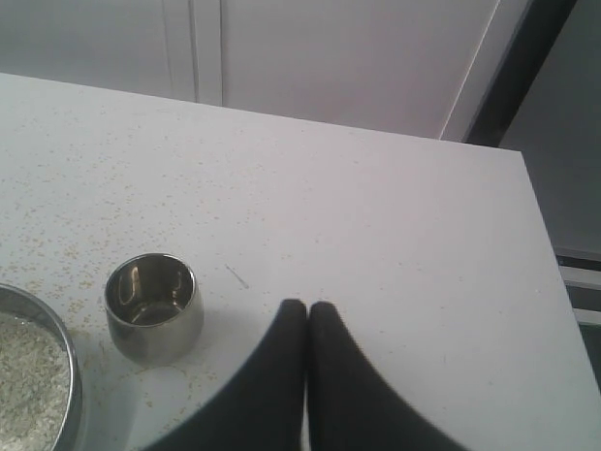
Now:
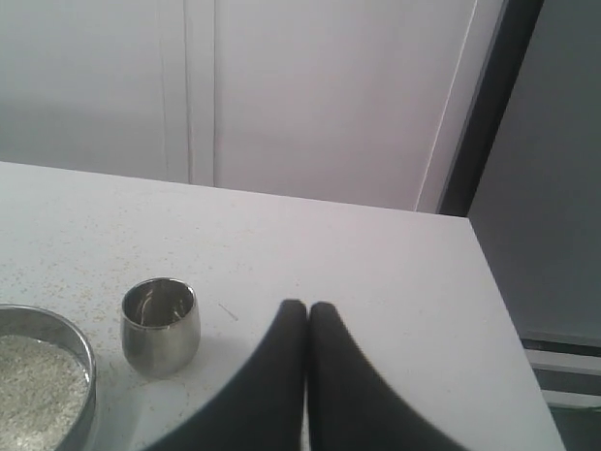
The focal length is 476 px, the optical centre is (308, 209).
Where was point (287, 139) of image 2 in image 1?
[306, 35]
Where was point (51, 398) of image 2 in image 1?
[32, 393]
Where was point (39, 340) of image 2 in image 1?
[15, 317]
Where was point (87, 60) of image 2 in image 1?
out of view
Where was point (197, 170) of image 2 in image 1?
[201, 69]
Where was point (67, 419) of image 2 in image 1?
[50, 422]
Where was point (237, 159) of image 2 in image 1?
[247, 58]
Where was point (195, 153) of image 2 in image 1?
[198, 49]
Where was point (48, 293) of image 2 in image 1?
[27, 249]
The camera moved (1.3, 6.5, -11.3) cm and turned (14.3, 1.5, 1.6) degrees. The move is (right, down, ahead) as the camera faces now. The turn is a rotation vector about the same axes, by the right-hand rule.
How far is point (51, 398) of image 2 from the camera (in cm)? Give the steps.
Match in image 1: (32, 393)
Lens distortion: small
Corrected for the turn = (32, 393) rotated by (-14.3, -1.5, -1.6) degrees = (-20, 562)
Shift in y = 562 - 398 = 164 px
Pixels from centre = 562 - 209 = 353 px
Depth = (focal length * move down - pixels from centre * move ahead) / shift = (476 * 6.5 - 353 * (-11.3)) / 164 = (3094 - (-3988.9)) / 164 = 7082.9 / 164 = 43.2 cm
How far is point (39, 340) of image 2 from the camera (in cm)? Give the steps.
Match in image 1: (15, 317)
Lens distortion: small
Corrected for the turn = (15, 317) rotated by (-14.3, -1.5, -1.6) degrees = (-27, 465)
Shift in y = 465 - 340 = 125 px
Pixels from centre = 465 - 209 = 256 px
Depth = (focal length * move down - pixels from centre * move ahead) / shift = (476 * 6.5 - 256 * (-11.3)) / 125 = (3094 - (-2892.8)) / 125 = 5986.8 / 125 = 47.9 cm
